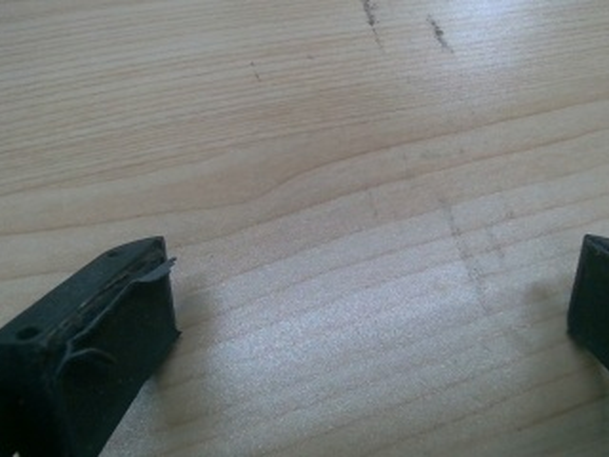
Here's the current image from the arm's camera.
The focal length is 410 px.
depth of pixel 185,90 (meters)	0.14
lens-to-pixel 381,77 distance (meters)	0.14
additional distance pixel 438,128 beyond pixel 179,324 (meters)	0.02
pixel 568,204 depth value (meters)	0.11
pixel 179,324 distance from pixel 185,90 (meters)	0.08
